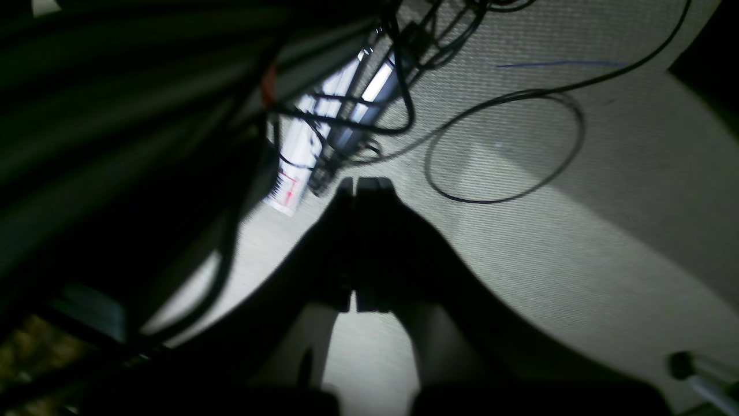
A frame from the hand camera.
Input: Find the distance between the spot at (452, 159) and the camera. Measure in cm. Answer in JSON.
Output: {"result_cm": 57.6}
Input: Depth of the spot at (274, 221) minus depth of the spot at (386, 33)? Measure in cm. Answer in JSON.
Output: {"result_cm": 28.5}
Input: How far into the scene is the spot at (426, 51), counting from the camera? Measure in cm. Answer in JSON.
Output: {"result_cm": 47.7}
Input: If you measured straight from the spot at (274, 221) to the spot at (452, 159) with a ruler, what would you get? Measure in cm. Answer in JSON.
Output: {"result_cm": 43.1}
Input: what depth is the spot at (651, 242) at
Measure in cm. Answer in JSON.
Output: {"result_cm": 60.4}
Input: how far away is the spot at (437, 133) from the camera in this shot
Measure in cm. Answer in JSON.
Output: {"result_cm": 55.2}
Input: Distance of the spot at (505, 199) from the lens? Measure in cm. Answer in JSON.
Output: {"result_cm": 60.5}
